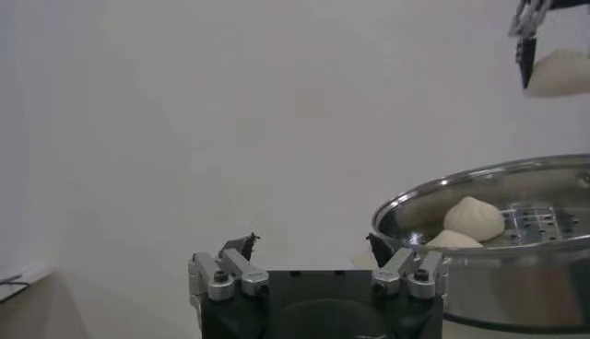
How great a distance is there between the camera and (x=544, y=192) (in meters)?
0.418

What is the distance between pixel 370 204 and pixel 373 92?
9.17 inches

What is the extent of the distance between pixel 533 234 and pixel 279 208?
421 mm

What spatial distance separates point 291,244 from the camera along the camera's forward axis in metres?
0.648

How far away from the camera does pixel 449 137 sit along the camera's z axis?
25.04 inches

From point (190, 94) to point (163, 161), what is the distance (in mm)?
144

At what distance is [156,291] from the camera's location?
644 millimetres

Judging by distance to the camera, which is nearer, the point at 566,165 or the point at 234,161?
the point at 566,165

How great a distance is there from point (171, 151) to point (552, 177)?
0.631 metres

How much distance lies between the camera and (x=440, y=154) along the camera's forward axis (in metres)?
0.640

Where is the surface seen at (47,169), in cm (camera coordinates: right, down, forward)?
(-49.5, -0.2, 59.6)

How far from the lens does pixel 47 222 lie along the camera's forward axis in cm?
61.0

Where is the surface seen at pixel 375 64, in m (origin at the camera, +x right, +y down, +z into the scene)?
(0.158, -0.212, 0.601)

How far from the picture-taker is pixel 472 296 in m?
0.253

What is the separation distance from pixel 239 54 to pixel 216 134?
0.161 metres

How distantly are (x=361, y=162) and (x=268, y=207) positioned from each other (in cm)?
21.5

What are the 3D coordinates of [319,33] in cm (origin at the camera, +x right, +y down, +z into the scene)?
(4.4, -26.5, 58.5)

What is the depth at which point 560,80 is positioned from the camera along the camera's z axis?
34.2 centimetres

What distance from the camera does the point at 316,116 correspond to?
1.999ft

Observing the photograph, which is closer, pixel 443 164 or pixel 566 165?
pixel 566 165

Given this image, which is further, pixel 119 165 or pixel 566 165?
pixel 119 165
